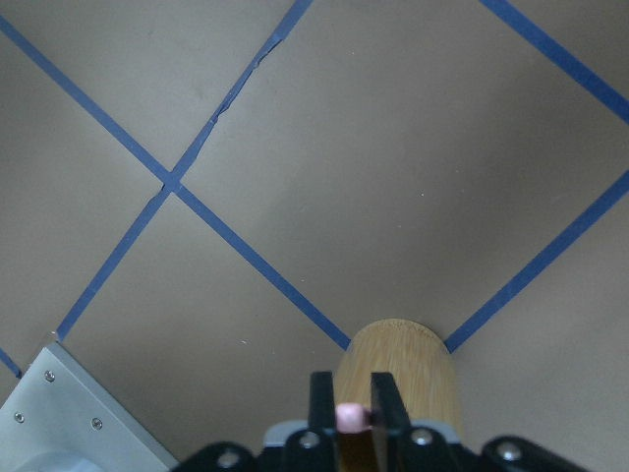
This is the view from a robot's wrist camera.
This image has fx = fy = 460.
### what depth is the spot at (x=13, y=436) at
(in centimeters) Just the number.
43.0

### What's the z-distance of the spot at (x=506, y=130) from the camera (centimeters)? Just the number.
29.6

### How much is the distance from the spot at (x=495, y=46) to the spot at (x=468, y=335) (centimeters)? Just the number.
19.3

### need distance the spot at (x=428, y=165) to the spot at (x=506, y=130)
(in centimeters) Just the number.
5.4

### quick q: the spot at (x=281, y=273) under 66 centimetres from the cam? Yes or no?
yes

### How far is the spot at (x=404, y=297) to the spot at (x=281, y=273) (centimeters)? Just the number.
9.3

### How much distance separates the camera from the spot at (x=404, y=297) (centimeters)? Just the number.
32.8

